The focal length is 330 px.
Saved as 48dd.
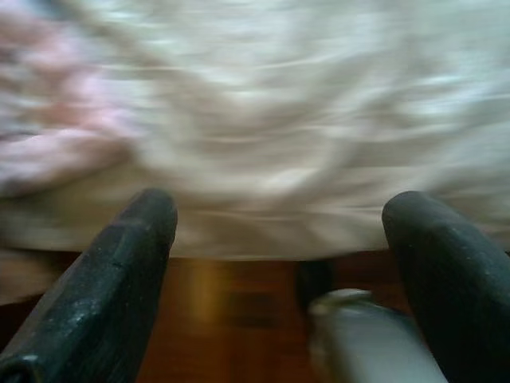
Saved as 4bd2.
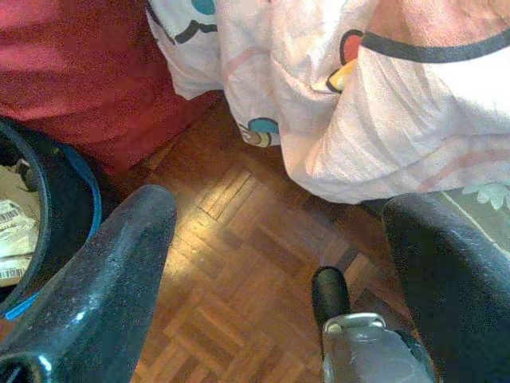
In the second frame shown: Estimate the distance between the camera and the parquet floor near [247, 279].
roughly 65.0 cm

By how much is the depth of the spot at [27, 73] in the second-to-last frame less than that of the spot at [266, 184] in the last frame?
41.2 cm

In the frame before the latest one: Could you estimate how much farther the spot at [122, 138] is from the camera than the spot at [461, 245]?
roughly 18.2 cm

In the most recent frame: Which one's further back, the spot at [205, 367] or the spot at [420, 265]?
the spot at [205, 367]

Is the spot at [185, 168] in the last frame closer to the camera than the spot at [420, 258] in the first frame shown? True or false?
false

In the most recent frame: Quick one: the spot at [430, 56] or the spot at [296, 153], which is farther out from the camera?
the spot at [296, 153]

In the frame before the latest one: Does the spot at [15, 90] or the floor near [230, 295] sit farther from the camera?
the floor near [230, 295]

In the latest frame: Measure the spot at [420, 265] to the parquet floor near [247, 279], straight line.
roughly 59.3 cm

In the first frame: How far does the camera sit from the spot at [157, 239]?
roughly 8.0 cm

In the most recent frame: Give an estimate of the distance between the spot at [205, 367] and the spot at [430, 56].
roughly 65.7 cm

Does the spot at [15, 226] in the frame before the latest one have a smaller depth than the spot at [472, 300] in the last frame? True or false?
false

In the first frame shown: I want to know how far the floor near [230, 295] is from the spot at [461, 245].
roughly 81.8 cm

